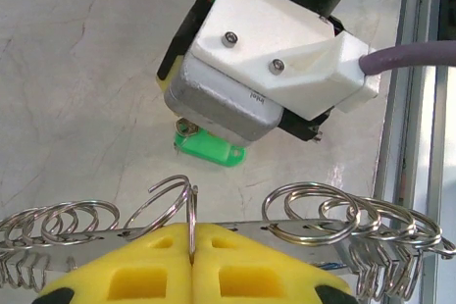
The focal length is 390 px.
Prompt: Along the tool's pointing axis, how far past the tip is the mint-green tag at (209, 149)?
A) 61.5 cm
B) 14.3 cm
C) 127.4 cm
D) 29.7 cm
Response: B) 14.3 cm

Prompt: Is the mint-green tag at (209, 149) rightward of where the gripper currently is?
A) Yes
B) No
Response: A) Yes

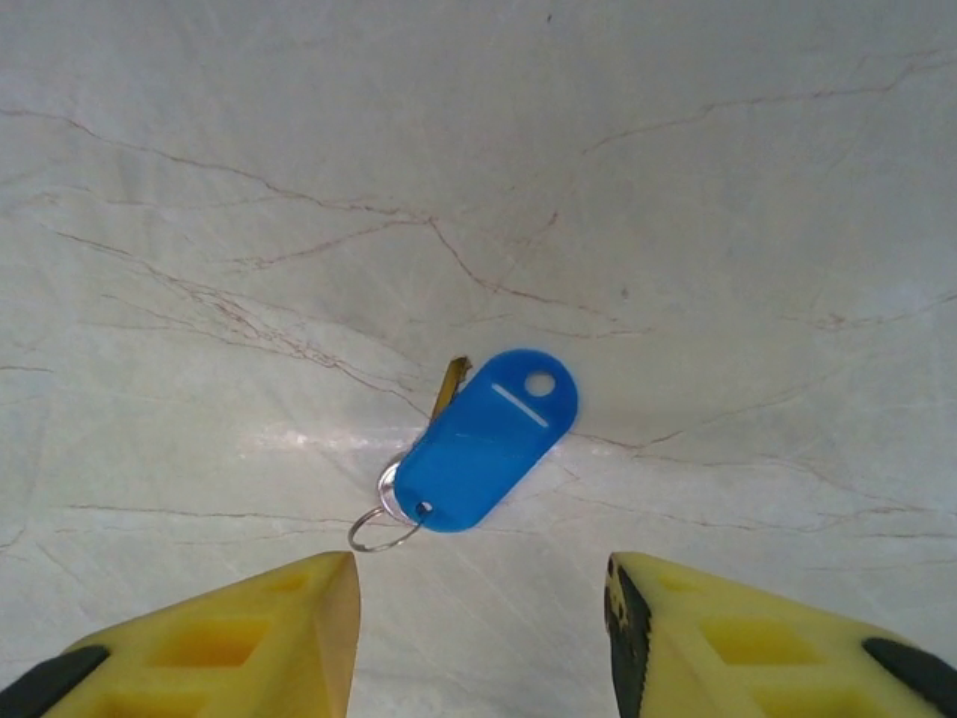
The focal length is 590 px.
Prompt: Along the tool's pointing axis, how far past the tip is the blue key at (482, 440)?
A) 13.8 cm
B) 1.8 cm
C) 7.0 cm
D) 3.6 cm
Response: D) 3.6 cm

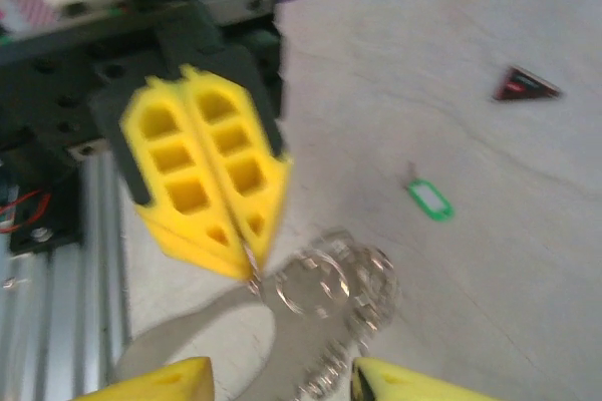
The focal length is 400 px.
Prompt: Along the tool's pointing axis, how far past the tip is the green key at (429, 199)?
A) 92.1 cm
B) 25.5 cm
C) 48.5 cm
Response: B) 25.5 cm

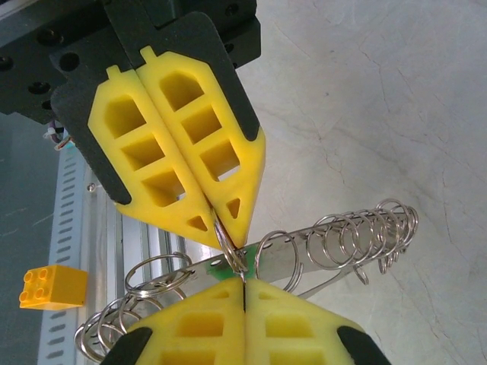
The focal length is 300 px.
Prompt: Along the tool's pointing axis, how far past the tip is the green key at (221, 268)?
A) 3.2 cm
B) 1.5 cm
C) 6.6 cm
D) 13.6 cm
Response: B) 1.5 cm

